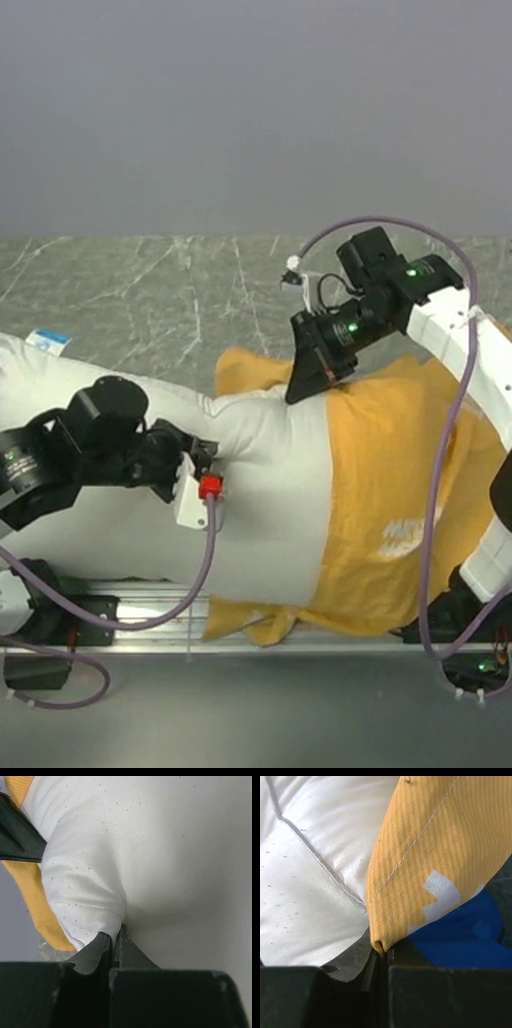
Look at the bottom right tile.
Q: Give the straight-line distance between the pillowcase at [456, 821] and the tool tip. Use centimeters.
A: 6.9
